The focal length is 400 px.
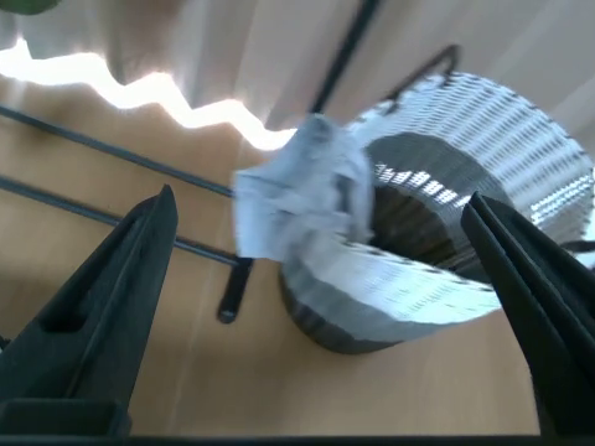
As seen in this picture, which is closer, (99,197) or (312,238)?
(312,238)

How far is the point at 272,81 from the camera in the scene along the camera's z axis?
2.791 ft

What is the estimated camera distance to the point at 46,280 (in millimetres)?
692

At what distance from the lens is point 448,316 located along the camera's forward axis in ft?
1.702

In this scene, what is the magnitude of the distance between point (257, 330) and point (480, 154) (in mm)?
525

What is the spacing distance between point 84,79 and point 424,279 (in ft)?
2.711

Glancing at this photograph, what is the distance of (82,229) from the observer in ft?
2.450

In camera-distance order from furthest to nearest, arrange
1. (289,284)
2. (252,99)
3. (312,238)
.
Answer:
(252,99) > (289,284) > (312,238)

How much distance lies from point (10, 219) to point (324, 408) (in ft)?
2.199

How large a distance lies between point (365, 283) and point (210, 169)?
51.3 cm

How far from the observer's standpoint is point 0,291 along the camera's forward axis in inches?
26.03

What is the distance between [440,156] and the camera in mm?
743

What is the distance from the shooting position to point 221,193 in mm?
868

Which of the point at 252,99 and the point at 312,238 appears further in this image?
the point at 252,99

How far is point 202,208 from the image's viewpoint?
844 mm

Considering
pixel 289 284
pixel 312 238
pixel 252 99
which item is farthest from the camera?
pixel 252 99

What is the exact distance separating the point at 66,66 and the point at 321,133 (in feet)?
2.511

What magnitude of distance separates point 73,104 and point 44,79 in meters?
0.084

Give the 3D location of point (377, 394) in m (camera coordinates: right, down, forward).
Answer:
(0.160, 0.342, 0.799)

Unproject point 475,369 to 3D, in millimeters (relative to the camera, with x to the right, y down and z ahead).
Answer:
(398, 328, 895)

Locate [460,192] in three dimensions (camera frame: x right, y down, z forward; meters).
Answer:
(0.319, -0.060, 0.788)

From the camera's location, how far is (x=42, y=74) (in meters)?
0.836
